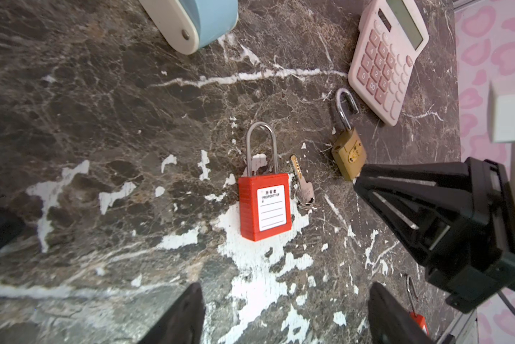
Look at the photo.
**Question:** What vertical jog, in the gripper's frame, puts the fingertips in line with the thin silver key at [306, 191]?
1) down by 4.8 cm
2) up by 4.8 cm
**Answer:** 1

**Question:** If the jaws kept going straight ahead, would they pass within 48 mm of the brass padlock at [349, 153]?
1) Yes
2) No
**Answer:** 2

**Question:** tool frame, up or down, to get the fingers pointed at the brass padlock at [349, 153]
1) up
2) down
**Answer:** 2

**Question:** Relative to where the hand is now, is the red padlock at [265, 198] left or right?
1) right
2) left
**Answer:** 2

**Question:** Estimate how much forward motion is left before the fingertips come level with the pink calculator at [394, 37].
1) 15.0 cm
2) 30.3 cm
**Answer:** 2

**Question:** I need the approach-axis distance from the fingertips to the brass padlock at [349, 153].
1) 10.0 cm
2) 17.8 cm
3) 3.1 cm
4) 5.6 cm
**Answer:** 2

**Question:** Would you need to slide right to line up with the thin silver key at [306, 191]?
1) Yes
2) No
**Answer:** 1

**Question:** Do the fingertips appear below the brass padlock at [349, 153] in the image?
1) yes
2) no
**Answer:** 1

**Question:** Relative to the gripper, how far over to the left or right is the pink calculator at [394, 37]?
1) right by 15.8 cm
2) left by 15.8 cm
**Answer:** 1

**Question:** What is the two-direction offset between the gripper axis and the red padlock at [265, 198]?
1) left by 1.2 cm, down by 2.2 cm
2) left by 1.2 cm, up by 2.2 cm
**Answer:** 1

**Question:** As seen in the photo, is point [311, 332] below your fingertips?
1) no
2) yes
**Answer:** 2

